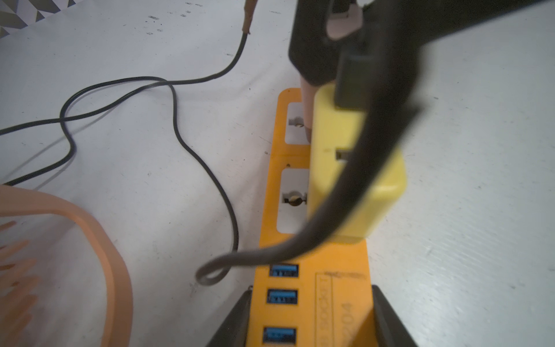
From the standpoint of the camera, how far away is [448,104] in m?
0.172

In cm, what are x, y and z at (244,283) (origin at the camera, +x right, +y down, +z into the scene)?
(-2.3, 6.2, 11.8)

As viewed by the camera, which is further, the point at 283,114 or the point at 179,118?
the point at 179,118

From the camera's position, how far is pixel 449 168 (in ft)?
0.471

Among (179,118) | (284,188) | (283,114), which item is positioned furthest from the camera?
(179,118)

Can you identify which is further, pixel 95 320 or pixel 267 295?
pixel 95 320

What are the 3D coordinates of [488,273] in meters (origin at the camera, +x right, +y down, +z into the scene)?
(0.119, 0.053, 0.112)

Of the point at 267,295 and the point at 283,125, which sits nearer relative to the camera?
the point at 267,295

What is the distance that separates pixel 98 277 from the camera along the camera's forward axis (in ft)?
0.409

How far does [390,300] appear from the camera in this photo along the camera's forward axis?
10.8cm

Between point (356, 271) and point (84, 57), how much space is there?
38.1 cm

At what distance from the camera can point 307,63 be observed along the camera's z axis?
0.076 meters

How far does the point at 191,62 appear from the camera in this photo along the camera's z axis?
0.231m

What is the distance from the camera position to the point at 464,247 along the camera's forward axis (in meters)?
0.119

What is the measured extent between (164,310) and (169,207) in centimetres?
6.2

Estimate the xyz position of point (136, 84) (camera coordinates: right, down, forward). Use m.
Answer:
(-0.164, -0.096, 0.217)

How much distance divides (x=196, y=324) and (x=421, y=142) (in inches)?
7.71

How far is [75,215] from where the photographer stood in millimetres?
134

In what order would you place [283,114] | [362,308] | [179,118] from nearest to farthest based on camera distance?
[362,308], [283,114], [179,118]

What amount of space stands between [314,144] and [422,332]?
0.113 m

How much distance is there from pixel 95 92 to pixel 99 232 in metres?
0.166

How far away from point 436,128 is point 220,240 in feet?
0.620

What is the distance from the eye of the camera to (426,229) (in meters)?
0.125
